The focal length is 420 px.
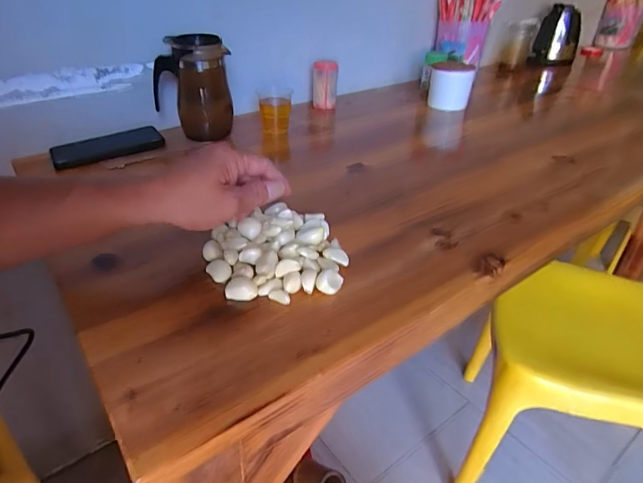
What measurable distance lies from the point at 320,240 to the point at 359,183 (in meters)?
0.203

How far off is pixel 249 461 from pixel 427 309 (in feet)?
0.638

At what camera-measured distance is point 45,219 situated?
0.337 metres

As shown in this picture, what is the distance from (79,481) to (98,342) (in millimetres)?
894

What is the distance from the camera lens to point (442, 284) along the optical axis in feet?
1.331

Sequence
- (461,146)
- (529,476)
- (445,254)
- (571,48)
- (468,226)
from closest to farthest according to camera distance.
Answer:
(445,254)
(468,226)
(461,146)
(529,476)
(571,48)

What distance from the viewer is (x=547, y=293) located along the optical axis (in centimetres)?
91.9

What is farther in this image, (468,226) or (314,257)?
(468,226)

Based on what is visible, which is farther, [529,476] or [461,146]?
[529,476]

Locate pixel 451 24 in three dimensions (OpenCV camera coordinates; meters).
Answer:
(0.317, -0.536, 1.082)

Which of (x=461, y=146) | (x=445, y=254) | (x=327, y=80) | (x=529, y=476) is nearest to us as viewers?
(x=445, y=254)

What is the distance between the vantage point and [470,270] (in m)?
0.429

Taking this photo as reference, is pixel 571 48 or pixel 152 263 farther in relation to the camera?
pixel 571 48

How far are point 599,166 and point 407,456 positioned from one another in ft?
2.580

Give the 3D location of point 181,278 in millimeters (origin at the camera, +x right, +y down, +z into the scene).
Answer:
(-136, 36, 398)

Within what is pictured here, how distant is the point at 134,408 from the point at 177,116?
0.592 m

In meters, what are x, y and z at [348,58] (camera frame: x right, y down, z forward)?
(0.064, -0.446, 1.041)

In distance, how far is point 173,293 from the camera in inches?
15.01

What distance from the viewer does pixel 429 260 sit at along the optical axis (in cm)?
44.2

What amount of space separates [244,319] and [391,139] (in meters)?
0.528

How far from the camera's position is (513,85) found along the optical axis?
4.012 feet

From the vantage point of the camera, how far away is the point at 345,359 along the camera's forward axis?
0.324 m

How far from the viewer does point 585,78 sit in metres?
1.770
